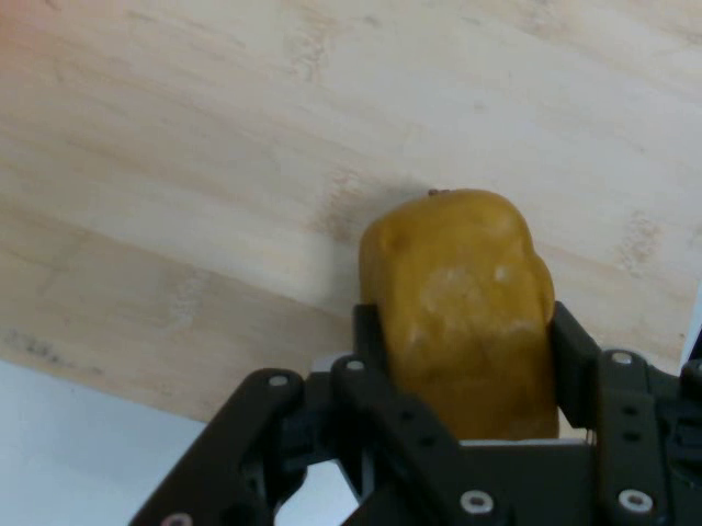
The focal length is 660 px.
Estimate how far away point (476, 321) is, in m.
0.17
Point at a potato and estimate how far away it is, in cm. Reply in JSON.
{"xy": [462, 295], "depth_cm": 17.1}
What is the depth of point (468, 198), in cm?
18.6
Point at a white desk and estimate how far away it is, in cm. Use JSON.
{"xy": [66, 450], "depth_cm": 20.1}
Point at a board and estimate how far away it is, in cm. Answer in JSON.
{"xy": [218, 166], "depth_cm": 21.8}
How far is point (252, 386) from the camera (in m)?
0.14
